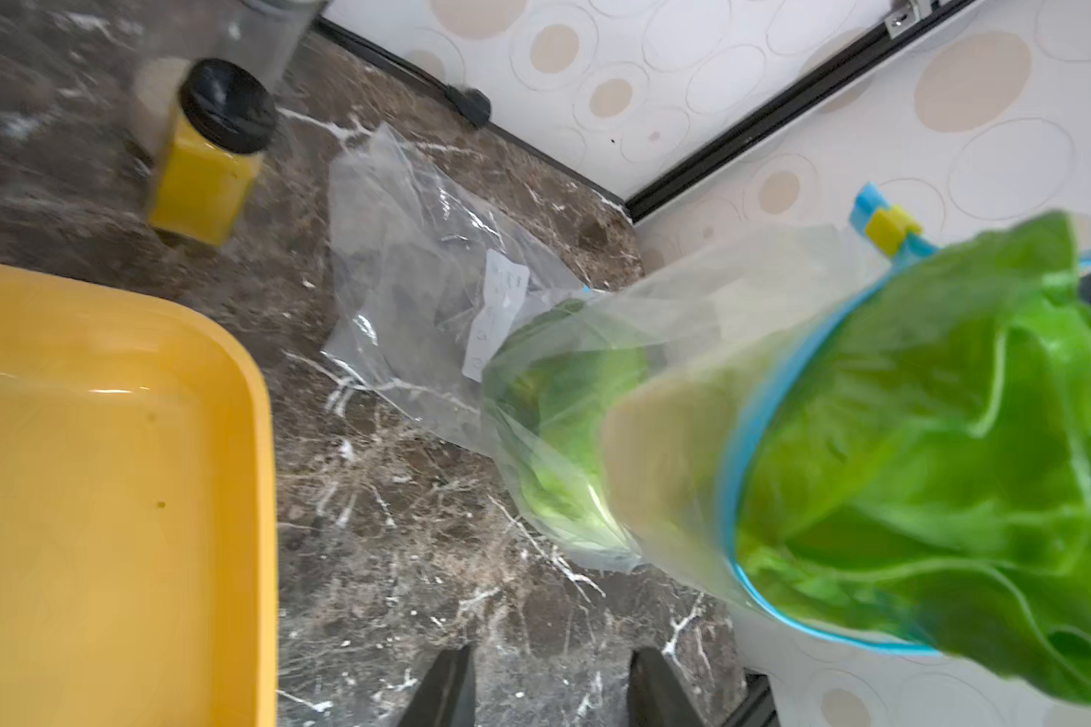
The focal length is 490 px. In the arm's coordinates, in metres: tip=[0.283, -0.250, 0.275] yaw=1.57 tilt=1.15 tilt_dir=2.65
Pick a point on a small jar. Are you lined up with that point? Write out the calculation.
Small jar: at (226, 114)
Where the gripper would land if it went straight down: (192, 666)
Offset right in the picture ≈ -0.074 m (measured parallel to the ground, though from here the point appears right of the landing spot)
Offset up in the picture ≈ 0.237 m
Picture right, in the arm's axes = (cos(yaw), sin(yaw)) = (cos(1.57), sin(1.57)) = (0.001, 1.000)
Picture up, in the arm's axes = (-sin(yaw), cos(yaw)) = (-1.000, 0.001)
Move = offset right × picture right + offset up × picture up = -0.074 × (0.001, 1.000) + 0.237 × (-1.000, 0.001) = (-0.237, -0.074) m
New position = tip + move = (0.283, -0.250) + (-0.237, -0.074) = (0.046, -0.324) m
Distance to move = √((-0.237)² + (-0.074)²) = 0.248 m
Lined up (within 0.02 m)? 0.248 ≥ 0.02, so no
